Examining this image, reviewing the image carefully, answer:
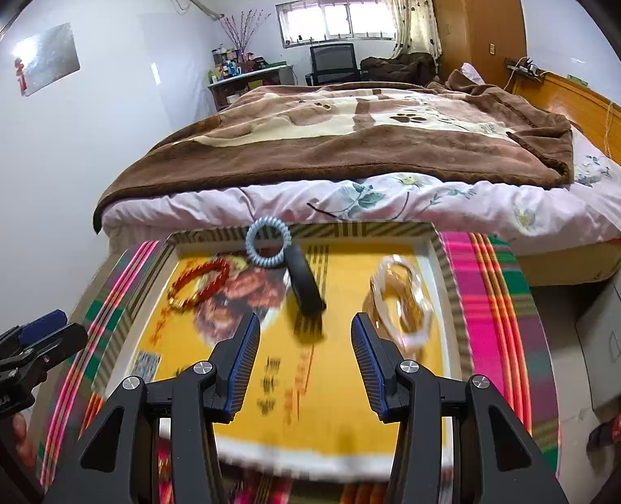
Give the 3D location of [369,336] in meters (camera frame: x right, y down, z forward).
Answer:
(0.025, 0.035, 0.097)

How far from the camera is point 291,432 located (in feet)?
0.489

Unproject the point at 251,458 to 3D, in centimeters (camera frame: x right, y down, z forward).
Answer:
(-4.3, 15.4, 13.5)

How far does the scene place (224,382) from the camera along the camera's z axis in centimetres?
6.9

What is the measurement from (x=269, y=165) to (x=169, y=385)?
0.547 metres

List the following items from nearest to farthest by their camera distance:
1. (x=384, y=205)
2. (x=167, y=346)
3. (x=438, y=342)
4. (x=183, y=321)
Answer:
1. (x=438, y=342)
2. (x=167, y=346)
3. (x=183, y=321)
4. (x=384, y=205)

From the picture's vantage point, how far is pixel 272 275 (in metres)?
0.263

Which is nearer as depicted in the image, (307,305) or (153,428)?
(153,428)

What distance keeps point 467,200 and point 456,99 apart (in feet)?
3.987

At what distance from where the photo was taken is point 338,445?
13.8 centimetres

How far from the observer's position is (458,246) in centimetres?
25.6

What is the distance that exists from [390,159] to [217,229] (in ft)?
1.371

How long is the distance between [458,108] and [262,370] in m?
1.329

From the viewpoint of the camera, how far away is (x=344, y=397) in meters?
0.165

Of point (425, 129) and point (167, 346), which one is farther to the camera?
point (425, 129)

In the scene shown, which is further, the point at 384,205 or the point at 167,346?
the point at 384,205

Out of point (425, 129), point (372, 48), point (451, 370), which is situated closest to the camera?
point (451, 370)

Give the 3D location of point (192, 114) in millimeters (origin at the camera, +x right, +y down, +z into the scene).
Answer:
(-993, -1188, 1726)

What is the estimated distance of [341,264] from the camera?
26.2 centimetres

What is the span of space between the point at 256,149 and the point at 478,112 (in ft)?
3.662

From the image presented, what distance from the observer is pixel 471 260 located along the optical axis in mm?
239

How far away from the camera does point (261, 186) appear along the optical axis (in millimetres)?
508

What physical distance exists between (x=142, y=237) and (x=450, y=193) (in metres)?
0.740
